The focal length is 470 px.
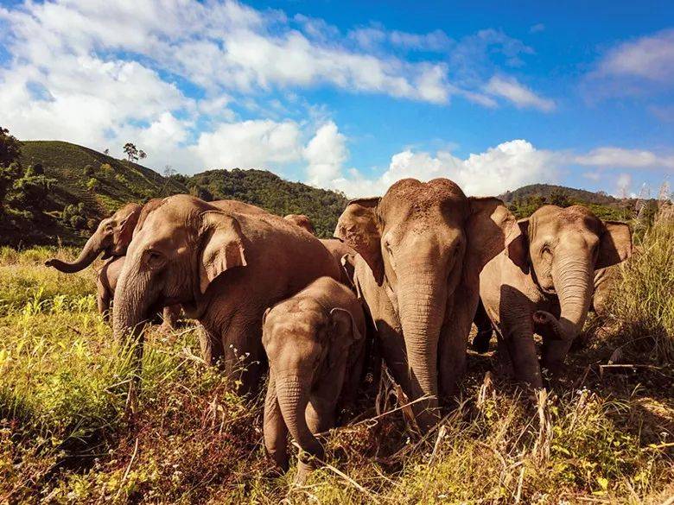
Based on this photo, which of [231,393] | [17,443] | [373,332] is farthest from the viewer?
[373,332]

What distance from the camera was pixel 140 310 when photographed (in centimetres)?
512

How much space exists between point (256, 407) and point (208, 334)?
1.17 meters

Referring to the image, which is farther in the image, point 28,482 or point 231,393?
point 231,393

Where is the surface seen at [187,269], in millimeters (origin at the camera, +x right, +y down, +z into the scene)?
(-1650, 191, 5242)

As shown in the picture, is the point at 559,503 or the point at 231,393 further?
the point at 231,393

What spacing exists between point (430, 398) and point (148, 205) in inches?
197

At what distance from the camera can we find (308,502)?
3.73 m

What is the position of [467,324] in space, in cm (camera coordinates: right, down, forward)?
(145, 80, 526)

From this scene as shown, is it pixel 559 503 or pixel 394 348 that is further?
pixel 394 348

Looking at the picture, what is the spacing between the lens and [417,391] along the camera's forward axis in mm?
4422

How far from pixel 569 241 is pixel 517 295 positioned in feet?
3.24

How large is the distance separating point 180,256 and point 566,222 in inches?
188

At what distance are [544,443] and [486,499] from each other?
2.71 ft

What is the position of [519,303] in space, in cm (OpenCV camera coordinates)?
(241, 67, 625)

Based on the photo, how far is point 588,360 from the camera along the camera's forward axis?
272 inches

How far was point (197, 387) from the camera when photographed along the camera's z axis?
495 centimetres

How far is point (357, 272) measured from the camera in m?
6.56

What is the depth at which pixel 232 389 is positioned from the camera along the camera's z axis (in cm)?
497

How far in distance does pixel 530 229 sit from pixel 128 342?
519 cm

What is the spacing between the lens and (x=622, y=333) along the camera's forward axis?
7.23m

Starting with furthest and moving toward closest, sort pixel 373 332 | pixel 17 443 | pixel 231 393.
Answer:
pixel 373 332 → pixel 231 393 → pixel 17 443

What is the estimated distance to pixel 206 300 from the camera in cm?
535
